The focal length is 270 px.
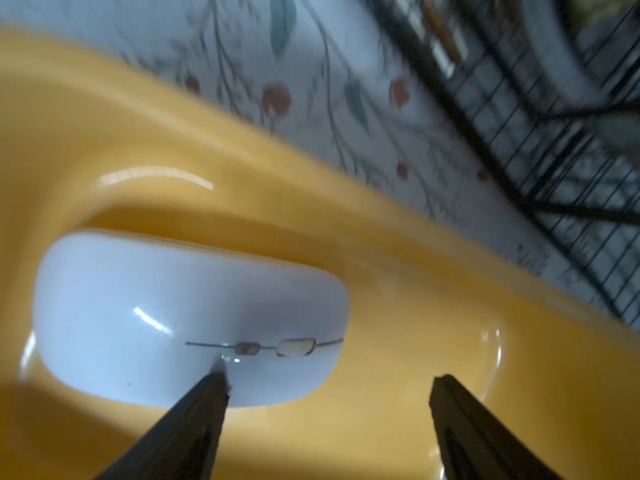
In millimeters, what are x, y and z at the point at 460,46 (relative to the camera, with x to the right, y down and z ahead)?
(59, -76, 109)

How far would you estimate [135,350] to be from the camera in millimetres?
85

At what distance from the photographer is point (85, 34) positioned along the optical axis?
91mm

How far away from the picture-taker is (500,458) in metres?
0.063

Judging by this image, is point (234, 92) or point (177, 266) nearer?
point (177, 266)

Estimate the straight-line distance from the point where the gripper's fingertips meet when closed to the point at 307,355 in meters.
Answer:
0.015

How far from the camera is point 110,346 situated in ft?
0.276

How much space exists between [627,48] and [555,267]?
0.341 ft

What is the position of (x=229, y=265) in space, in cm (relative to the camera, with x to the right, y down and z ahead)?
(-2.8, 0.7, 8.7)

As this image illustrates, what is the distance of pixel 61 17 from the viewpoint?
3.50 inches

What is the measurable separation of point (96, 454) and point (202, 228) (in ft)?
0.325

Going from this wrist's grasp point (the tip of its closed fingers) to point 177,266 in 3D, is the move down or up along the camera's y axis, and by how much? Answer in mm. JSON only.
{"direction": "up", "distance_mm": 42}

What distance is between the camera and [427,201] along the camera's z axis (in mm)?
130

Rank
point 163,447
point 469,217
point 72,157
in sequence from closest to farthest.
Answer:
point 163,447
point 72,157
point 469,217

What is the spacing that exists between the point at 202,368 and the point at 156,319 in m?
0.020

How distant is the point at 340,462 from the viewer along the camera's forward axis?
13.9cm

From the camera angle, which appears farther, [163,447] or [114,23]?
[114,23]

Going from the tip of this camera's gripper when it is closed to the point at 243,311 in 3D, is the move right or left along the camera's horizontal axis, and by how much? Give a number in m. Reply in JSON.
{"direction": "left", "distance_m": 0.030}

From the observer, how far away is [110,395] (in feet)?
0.285

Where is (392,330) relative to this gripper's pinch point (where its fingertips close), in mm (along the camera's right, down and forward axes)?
(30, -9, 32)

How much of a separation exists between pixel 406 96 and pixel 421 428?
0.157 meters

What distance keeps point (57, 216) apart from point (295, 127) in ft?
0.288

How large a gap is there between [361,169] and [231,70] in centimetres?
6.3

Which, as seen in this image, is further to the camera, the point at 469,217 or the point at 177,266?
the point at 469,217

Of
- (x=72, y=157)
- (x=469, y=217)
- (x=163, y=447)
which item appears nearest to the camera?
(x=163, y=447)

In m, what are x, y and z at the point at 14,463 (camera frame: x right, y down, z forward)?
(-0.115, 0.079, 0.108)

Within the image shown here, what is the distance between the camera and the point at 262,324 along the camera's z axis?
3.57 inches
